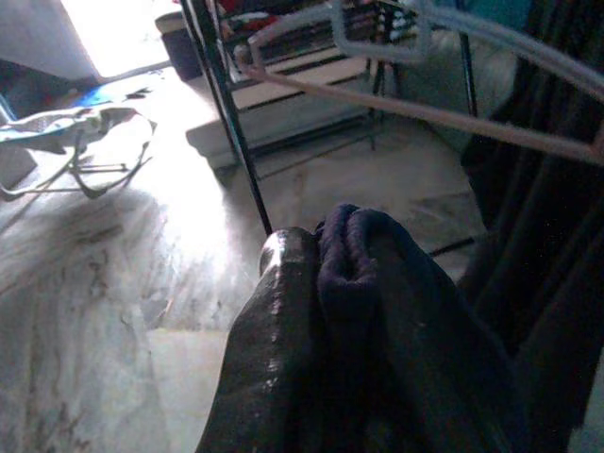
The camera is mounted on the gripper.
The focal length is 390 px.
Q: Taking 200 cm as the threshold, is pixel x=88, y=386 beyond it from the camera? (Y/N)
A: N
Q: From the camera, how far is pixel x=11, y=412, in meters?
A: 0.833 m
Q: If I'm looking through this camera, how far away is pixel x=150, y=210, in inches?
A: 51.4 in
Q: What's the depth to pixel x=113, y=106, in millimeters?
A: 1483 mm
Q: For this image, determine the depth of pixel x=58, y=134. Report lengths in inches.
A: 50.2 in
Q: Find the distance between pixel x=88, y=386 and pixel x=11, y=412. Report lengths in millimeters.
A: 163 mm
